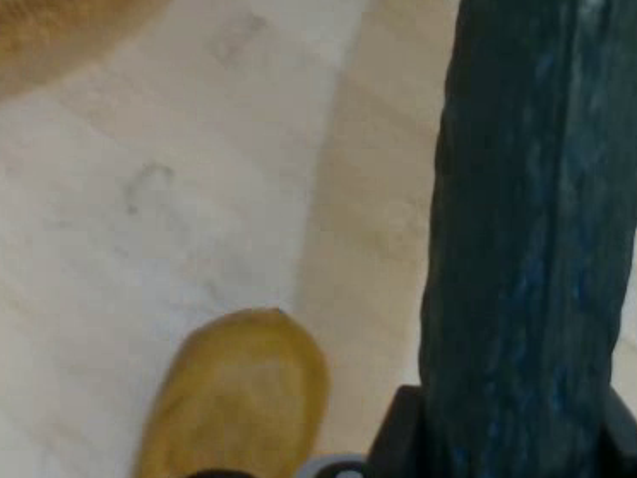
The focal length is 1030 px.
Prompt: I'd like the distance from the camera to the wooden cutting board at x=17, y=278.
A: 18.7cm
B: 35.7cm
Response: B

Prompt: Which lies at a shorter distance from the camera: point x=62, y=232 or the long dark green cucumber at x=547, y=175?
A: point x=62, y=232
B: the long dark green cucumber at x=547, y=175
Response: B

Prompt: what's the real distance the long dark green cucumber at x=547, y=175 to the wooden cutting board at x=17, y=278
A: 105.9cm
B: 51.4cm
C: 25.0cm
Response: C

